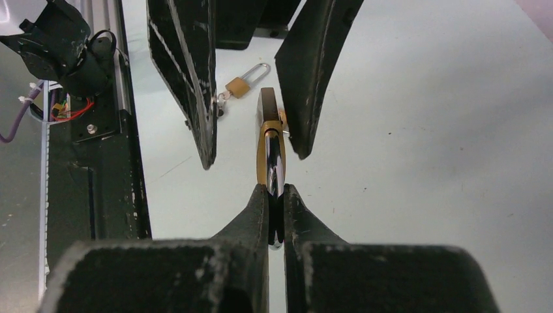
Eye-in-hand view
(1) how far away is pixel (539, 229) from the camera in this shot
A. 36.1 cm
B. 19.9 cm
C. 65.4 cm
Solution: A
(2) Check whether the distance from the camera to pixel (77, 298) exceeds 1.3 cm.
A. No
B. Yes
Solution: B
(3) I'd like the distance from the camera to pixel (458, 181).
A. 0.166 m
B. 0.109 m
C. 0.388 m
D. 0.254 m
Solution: C
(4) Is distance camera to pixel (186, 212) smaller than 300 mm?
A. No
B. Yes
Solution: A
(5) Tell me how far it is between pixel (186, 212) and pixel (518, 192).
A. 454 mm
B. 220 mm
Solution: A
